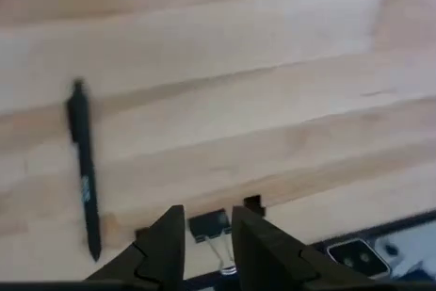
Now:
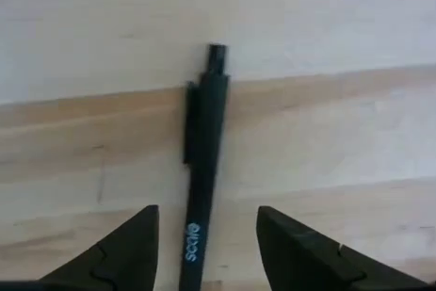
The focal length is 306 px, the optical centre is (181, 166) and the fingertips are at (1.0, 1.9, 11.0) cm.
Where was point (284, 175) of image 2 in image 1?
[137, 144]
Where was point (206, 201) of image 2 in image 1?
[89, 163]
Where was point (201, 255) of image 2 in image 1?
[94, 197]
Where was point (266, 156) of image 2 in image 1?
[122, 135]
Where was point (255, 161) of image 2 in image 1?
[116, 138]
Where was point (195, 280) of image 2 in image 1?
[93, 214]
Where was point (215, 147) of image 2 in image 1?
[88, 133]
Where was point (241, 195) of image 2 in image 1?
[113, 158]
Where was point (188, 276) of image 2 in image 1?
[88, 212]
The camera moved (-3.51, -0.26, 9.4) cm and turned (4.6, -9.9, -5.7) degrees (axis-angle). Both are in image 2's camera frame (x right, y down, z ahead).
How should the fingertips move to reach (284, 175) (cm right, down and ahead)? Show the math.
Match in image 1: (137, 144)
Lens distortion: small
Corrected for the turn = (137, 144) rotated by (-4.6, 9.9, 5.7) degrees = (191, 167)
Disparity in x = 191 - 284 = -93 px
Pixels from centre = 191 - 181 = 10 px
Depth = (focal length × move right - pixels from centre × move ahead) / disparity = (306 × (-3.51) - 10 × 9.4) / (-93) = (-1074.06 - 94) / (-93) = -1168.06 / (-93) = 12.6 cm
Right of the camera = (x - centre x) × depth / focal length = (284 - 181) × 12.6 / 306 = 4.2 cm
Down from the camera = (y - centre y) × depth / focal length = (175 - 166) × 12.6 / 306 = 0.4 cm
From the fingertips = (right, down, depth) - fingertips = (4.2, 0.4, 12.6) - (1.0, 1.9, 11.0) = (3.2, -1.5, 1.6) cm
Between the fingers? no
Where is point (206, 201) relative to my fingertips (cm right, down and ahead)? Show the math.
Match in image 1: (89, 163)
Lens distortion: small
Corrected for the turn = (89, 163) rotated by (-4.6, 9.9, 5.7) degrees = (144, 181)
Disparity in x = 144 - 206 = -62 px
Pixels from centre = 144 - 181 = -37 px
Depth = (focal length × move right - pixels from centre × move ahead) / disparity = (306 × (-3.51) - (-37) × 9.4) / (-62) = (-1074.06 - (-347.8)) / (-62) = -726.26 / (-62) = 11.7 cm
Right of the camera = (x - centre x) × depth / focal length = (206 - 181) × 11.7 / 306 = 1.0 cm
Down from the camera = (y - centre y) × depth / focal length = (201 - 166) × 11.7 / 306 = 1.3 cm
From the fingertips = (right, down, depth) - fingertips = (1.0, 1.3, 11.7) - (1.0, 1.9, 11.0) = (0.0, -0.6, 0.7) cm
Between the fingers? maybe
